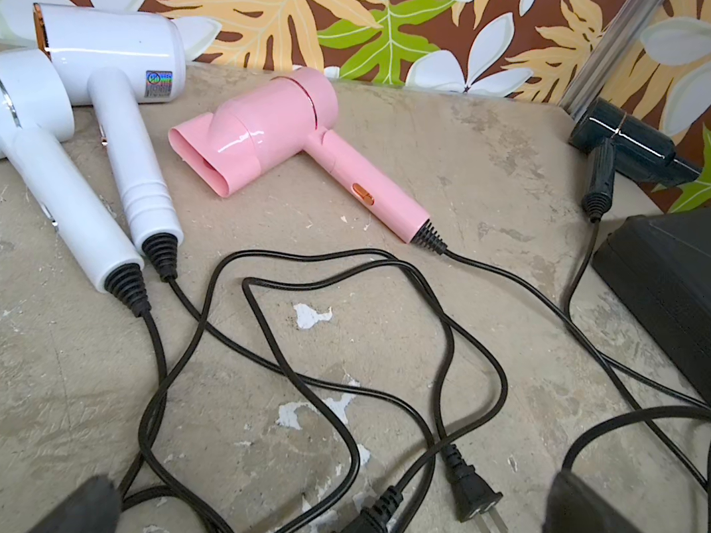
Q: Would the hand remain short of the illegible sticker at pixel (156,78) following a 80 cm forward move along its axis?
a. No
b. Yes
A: a. No
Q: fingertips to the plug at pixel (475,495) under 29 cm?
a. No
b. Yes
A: b. Yes
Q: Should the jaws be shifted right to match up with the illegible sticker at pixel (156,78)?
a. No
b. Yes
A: a. No
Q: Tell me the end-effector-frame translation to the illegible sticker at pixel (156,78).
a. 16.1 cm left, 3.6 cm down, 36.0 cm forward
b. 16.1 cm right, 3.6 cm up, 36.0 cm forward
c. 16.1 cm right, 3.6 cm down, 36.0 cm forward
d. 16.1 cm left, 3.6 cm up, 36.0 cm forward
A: d. 16.1 cm left, 3.6 cm up, 36.0 cm forward
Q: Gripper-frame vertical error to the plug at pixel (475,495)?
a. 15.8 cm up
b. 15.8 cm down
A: b. 15.8 cm down
